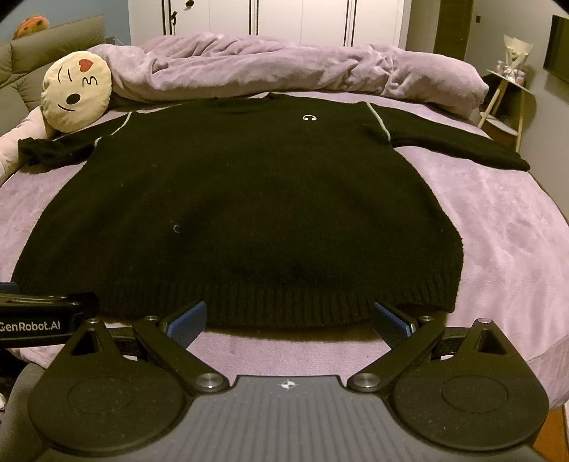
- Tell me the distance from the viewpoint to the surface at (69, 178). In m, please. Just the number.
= 0.379
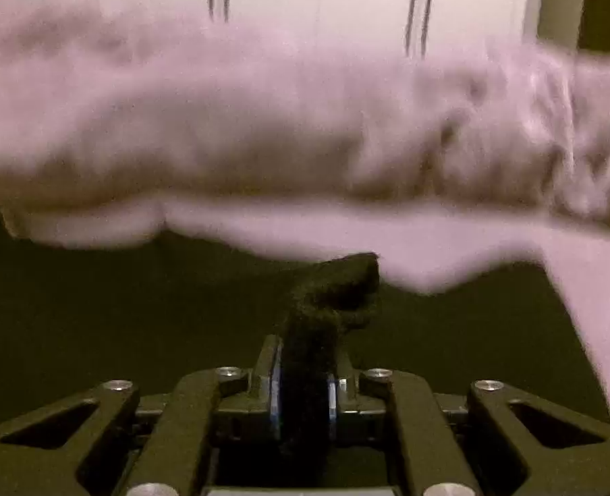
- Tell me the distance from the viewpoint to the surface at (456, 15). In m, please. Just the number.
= 1.777
